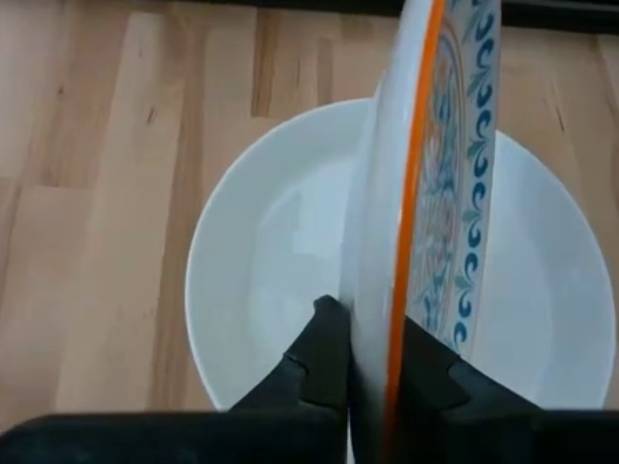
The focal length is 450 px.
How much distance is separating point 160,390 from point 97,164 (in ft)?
0.45

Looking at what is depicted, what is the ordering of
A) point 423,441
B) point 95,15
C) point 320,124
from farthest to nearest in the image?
1. point 95,15
2. point 320,124
3. point 423,441

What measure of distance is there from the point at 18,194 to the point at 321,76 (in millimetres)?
199

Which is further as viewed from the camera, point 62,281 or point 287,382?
point 62,281

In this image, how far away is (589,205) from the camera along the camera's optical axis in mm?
284

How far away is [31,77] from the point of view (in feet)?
0.93

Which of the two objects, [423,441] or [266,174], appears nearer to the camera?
[423,441]

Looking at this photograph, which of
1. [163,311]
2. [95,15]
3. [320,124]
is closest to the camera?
[163,311]

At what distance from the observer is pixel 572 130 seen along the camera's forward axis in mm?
305

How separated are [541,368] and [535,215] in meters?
0.09

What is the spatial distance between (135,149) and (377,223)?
0.23m

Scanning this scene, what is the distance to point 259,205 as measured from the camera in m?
0.26

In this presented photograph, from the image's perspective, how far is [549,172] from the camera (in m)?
0.27

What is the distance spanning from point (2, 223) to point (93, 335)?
0.277 ft

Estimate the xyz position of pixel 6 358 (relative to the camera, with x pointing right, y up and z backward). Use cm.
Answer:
(-15.2, -6.4, -22.4)

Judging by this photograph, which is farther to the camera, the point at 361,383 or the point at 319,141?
the point at 319,141

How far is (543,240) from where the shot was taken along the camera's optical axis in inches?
10.32

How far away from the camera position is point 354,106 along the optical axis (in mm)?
274

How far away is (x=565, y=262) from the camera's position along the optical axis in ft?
0.84

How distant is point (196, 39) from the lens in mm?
307

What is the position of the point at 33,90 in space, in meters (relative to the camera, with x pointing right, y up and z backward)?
(-0.172, 0.089, -0.282)

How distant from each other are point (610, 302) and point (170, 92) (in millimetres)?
289

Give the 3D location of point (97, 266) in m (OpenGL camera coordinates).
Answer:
(-0.116, -0.019, -0.244)
